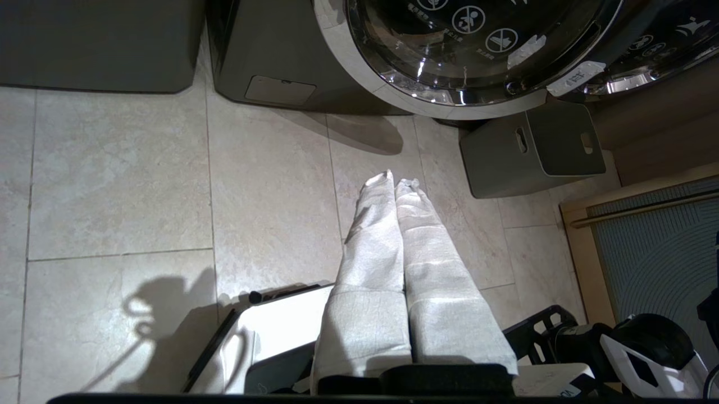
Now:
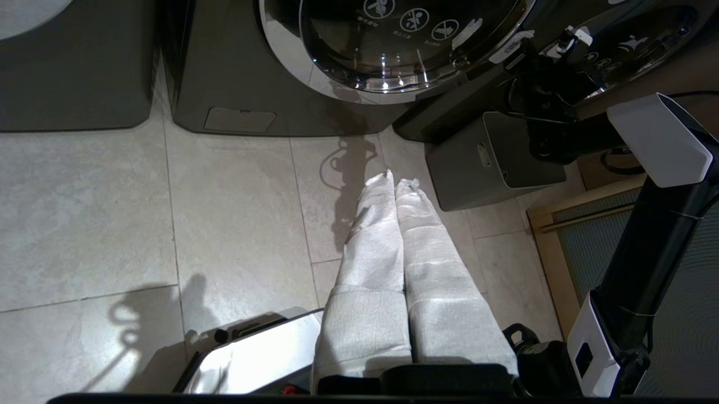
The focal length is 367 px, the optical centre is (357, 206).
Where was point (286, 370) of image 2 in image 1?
[313, 336]
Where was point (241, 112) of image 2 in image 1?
[282, 82]
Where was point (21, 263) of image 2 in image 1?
[70, 215]
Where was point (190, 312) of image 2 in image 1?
[223, 276]
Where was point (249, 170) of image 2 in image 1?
[285, 142]
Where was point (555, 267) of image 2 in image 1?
[586, 263]
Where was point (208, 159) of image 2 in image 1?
[246, 129]
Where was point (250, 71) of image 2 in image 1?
[295, 38]
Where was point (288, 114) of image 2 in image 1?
[327, 87]
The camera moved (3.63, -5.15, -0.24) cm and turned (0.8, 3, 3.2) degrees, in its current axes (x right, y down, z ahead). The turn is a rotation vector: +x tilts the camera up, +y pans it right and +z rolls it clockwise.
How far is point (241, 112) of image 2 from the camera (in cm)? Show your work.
In image 1: (282, 82)
Lens distortion: small
With the camera's turn undone = (282, 82) rotated by (-0.8, -3, -3.2) degrees = (255, 91)
Disparity in y = 91 - 112 = -21 px
Pixels from centre = 91 - 206 = -115 px
Depth = (focal length * move down - pixels from centre * move ahead) / disparity = (367 * (-5.15) - (-115) * (-0.24)) / (-21) = (-1890.05 - 27.6) / (-21) = -1917.65 / (-21) = 91.3 cm
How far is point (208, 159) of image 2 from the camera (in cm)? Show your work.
In image 1: (246, 129)
Lens distortion: small
With the camera's turn undone = (246, 129) rotated by (-0.8, -3, -3.2) degrees = (221, 140)
Disparity in y = 140 - 159 = -19 px
Pixels from centre = 140 - 206 = -66 px
Depth = (focal length * move down - pixels from centre * move ahead) / disparity = (367 * (-5.15) - (-66) * (-0.24)) / (-19) = (-1890.05 - 15.84) / (-19) = -1905.89 / (-19) = 100.3 cm
